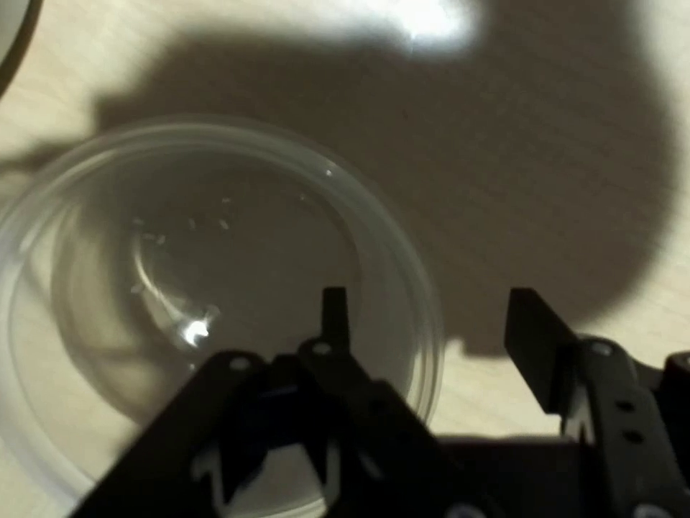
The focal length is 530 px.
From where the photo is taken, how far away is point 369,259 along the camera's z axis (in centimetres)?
21.2

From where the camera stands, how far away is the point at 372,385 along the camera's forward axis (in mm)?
101

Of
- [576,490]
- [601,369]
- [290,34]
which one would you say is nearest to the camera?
[576,490]

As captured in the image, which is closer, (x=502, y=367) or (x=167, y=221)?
(x=167, y=221)

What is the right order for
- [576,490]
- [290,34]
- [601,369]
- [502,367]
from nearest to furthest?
1. [576,490]
2. [601,369]
3. [290,34]
4. [502,367]

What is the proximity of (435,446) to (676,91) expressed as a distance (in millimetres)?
187

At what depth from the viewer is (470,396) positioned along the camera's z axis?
246mm

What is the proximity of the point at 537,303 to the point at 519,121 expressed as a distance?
3.42 inches

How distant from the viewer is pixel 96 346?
217mm

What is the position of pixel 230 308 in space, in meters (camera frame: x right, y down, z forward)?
(-0.048, 0.021, 0.219)

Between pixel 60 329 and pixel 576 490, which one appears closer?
pixel 576 490

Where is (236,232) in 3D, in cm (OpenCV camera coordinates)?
(-4.3, -1.1, 20.9)

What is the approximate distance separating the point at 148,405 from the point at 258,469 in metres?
0.134

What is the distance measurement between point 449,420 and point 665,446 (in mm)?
169

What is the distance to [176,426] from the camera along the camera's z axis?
95mm

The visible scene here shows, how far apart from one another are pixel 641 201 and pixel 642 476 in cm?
16.9

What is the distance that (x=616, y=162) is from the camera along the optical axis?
21.2cm

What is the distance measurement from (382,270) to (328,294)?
2.29 inches

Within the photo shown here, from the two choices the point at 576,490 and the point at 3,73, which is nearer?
the point at 576,490

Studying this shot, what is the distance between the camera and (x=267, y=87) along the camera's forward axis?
20.0cm

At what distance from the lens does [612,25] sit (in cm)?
19.6

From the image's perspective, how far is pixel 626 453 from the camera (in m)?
0.084

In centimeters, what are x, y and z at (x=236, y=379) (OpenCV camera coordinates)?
(-2.3, 2.5, 10.9)
